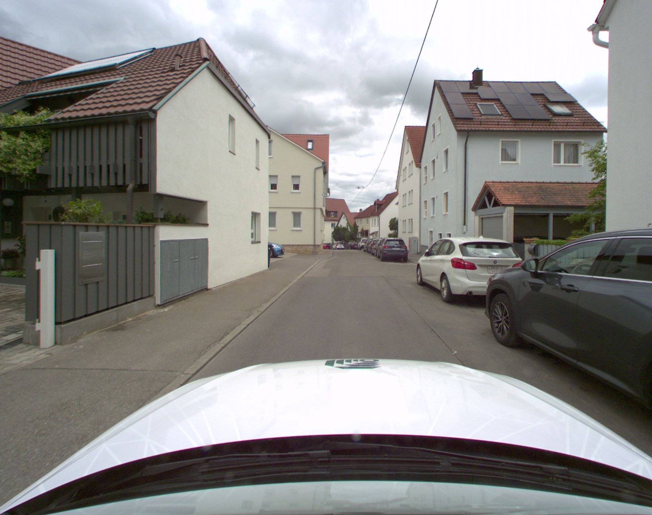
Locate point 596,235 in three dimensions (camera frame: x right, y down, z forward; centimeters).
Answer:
(280, -23, 322)

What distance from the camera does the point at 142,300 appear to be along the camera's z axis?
6379mm

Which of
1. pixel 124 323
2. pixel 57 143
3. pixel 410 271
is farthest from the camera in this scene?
pixel 410 271

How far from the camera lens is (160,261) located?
22.0 ft

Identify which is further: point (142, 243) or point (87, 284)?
point (142, 243)

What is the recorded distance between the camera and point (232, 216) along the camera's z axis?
403 inches

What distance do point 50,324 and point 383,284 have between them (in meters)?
8.02

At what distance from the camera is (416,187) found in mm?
29001

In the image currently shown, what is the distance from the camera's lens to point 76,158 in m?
7.26

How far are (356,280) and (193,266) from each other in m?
5.45

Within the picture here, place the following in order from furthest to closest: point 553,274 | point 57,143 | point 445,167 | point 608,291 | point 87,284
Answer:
point 445,167 → point 57,143 → point 87,284 → point 553,274 → point 608,291

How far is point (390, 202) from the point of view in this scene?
185ft

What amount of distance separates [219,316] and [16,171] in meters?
5.79

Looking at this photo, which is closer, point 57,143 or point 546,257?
point 546,257

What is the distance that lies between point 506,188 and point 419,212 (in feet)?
47.0

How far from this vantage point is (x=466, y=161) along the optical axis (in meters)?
18.0

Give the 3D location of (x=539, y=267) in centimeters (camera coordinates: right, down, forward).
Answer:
(261, 12, 387)

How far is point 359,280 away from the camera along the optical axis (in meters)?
11.5

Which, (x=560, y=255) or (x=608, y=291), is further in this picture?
(x=560, y=255)

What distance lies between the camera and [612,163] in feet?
19.6

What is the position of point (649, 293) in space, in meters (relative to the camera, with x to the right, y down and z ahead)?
(2.49, 0.28, 2.40)

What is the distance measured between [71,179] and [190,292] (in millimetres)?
3514

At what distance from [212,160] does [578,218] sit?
11761 mm
